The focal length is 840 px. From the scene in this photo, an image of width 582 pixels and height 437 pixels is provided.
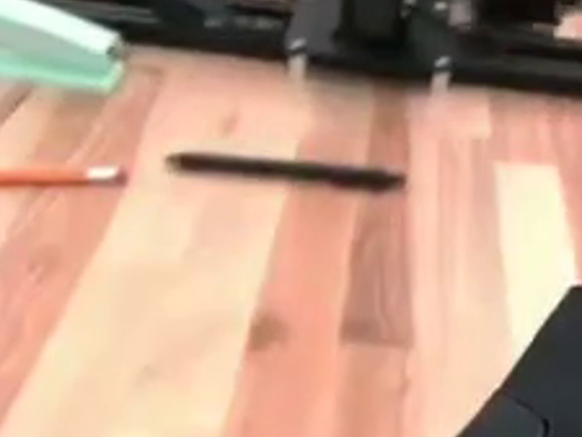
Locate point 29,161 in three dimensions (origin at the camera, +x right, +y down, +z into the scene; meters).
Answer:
(-0.146, -0.034, 0.540)

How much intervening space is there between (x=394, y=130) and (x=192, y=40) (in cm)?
17.4

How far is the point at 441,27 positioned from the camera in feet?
2.16

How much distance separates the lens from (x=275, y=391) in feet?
1.31

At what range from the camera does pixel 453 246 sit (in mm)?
486

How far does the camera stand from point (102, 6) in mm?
670

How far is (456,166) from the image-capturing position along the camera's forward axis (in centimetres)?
55.4

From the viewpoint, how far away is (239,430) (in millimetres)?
382

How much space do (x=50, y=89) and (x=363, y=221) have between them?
23.9 cm

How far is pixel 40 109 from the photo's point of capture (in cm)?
58.6

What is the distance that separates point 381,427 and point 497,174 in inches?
8.93

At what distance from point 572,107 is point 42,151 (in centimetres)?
37.3

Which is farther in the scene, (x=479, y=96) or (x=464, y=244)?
(x=479, y=96)

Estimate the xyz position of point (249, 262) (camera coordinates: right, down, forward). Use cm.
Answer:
(-1.9, 2.3, 47.3)

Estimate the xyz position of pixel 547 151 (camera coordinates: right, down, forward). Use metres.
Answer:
(0.181, -0.047, 0.574)

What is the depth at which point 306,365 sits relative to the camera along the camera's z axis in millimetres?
412

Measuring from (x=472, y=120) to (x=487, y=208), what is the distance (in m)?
0.11

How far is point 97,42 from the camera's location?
593 mm
